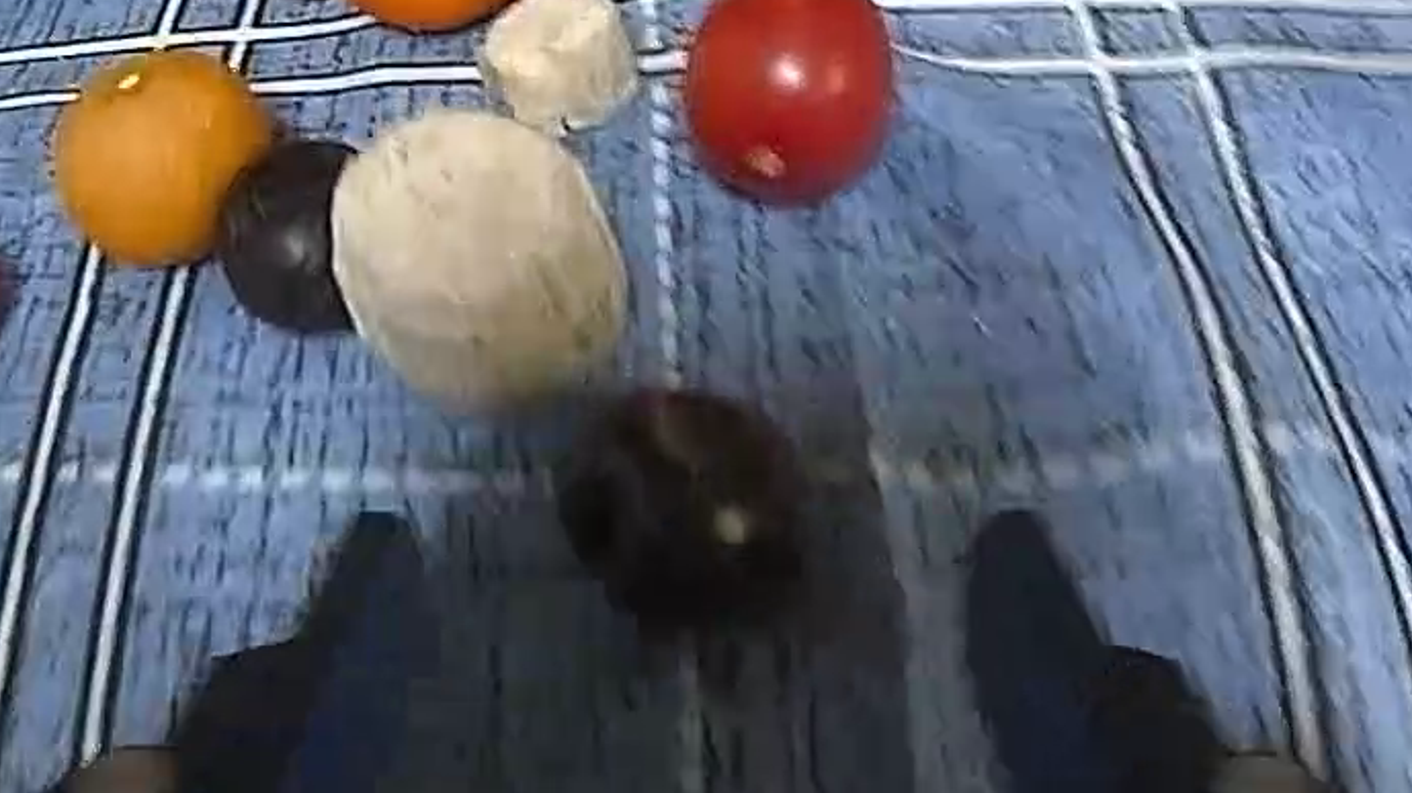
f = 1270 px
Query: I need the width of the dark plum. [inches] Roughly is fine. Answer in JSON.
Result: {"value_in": 1}
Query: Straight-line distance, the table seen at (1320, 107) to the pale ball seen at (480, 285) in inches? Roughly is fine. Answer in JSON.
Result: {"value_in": 5}
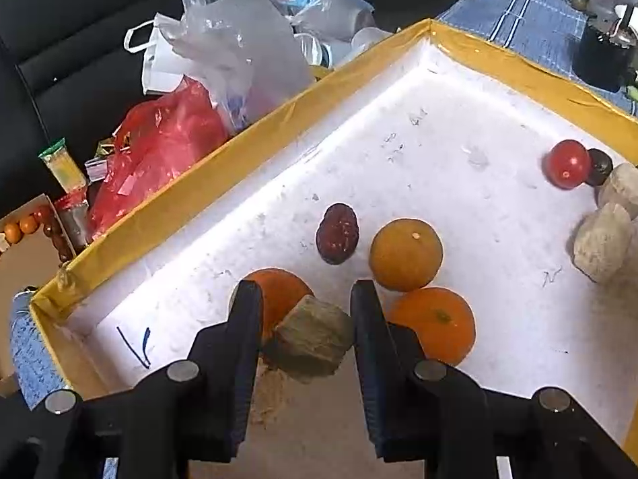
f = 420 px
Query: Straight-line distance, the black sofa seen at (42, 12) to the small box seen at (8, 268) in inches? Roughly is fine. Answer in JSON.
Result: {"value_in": 18}
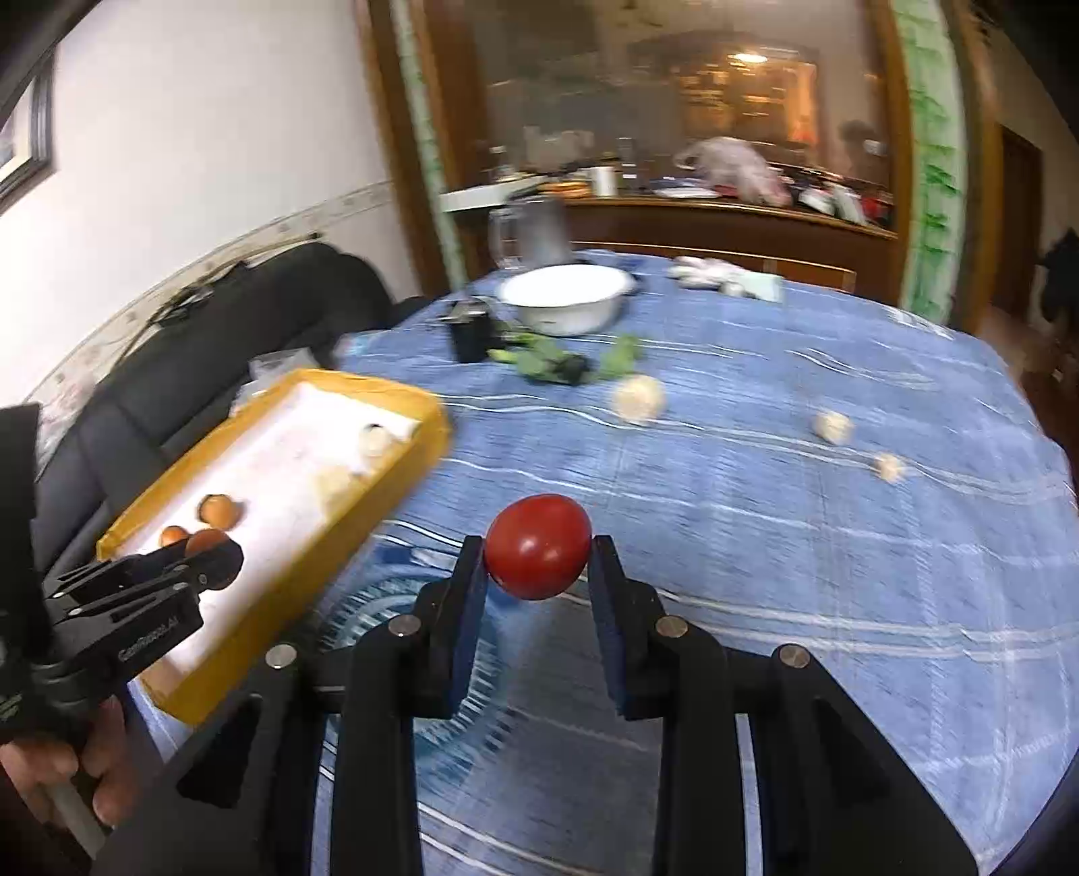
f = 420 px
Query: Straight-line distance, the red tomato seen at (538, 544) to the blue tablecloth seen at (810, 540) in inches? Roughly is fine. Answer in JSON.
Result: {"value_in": 8}
